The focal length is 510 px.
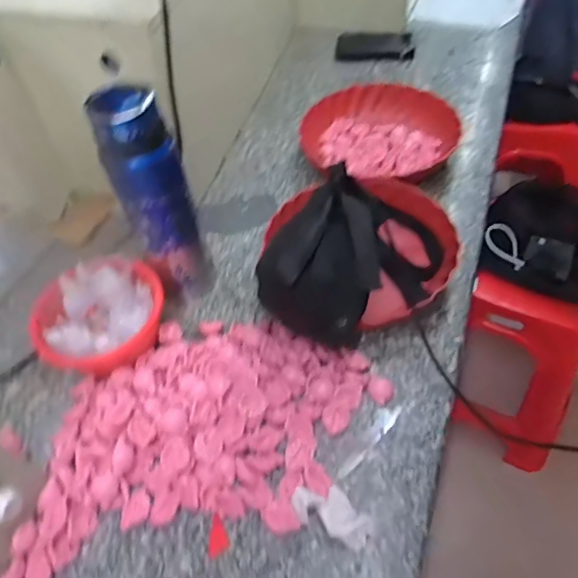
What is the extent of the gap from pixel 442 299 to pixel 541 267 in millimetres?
421

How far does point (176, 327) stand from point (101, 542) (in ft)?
0.818

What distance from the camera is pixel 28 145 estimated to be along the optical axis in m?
0.711

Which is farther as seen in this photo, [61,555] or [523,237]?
[523,237]

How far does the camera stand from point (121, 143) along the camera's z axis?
19.08 inches

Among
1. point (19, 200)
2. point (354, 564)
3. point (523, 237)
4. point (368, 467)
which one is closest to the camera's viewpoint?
point (354, 564)

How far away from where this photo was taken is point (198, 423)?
534 mm

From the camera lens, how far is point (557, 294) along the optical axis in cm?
94.9

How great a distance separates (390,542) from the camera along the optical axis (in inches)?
18.51

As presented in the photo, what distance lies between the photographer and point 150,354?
2.000ft

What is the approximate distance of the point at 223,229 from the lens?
0.755 meters

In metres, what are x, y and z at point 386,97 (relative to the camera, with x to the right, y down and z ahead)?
(0.167, -0.327, 0.862)

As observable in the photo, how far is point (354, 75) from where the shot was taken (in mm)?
992

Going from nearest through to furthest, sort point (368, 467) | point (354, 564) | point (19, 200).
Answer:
point (354, 564) < point (368, 467) < point (19, 200)

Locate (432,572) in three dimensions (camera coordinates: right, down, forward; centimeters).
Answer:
(34.6, 68.4, 122.3)

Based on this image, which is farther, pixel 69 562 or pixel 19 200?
pixel 19 200

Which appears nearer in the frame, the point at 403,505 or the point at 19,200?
the point at 403,505

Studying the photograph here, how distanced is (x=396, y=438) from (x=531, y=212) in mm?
638

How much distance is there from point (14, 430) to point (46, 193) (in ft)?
1.141

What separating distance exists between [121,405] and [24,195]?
14.08 inches

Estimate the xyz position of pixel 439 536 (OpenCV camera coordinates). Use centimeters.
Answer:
(36.5, 60.1, 123.1)

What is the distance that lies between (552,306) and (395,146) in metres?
0.428

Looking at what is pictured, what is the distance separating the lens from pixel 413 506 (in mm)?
491
